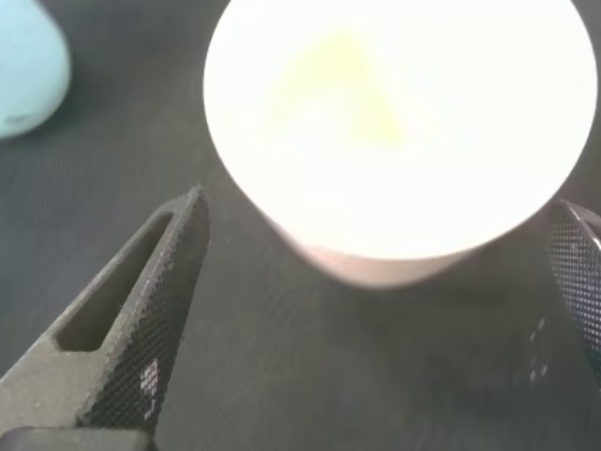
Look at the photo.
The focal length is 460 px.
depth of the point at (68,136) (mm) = 218
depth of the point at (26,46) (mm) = 193
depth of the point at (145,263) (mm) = 106
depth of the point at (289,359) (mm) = 177
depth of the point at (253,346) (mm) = 180
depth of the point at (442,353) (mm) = 171
